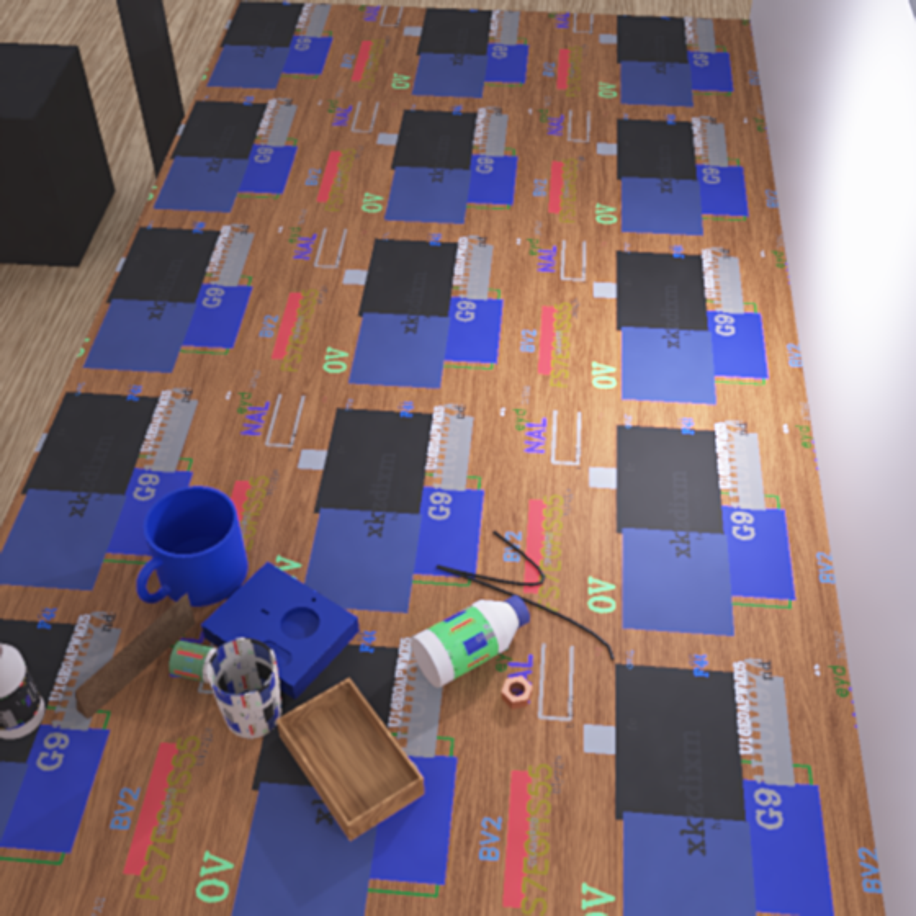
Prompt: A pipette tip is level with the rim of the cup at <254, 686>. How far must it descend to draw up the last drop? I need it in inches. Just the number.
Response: 3.0

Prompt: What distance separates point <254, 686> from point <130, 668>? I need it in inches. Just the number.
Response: 4.7

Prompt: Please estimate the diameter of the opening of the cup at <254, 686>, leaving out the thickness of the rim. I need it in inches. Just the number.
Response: 2.3

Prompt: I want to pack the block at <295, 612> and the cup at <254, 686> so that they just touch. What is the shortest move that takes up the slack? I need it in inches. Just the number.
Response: 0.3

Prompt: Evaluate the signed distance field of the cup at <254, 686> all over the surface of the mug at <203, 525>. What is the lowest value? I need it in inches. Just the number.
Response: 4.2

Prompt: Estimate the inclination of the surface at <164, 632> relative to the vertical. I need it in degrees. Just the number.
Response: 0

